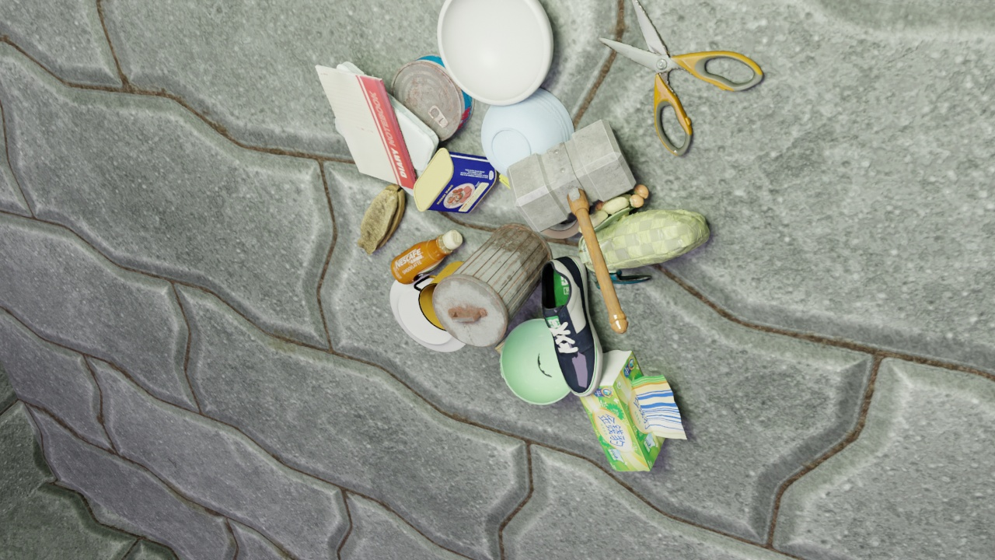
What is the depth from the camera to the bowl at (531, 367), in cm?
127.7
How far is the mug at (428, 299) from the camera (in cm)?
130.3
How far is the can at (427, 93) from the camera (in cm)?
113.4
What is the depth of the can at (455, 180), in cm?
116.2
